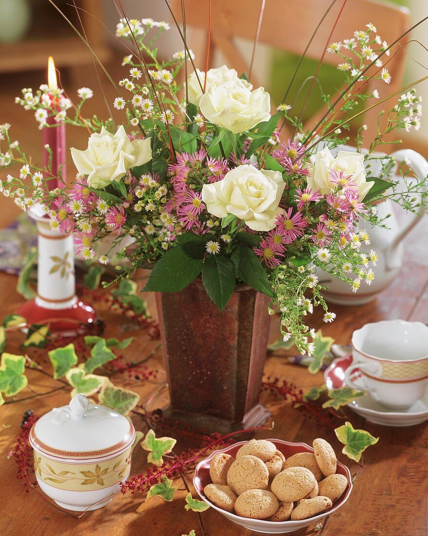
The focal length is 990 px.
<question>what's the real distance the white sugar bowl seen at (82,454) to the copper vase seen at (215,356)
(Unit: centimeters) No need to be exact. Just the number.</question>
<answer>21</answer>
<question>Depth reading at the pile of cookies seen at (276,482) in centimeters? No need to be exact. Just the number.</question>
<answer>95</answer>
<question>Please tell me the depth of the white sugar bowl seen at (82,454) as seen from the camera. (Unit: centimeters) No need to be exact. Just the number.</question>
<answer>95</answer>
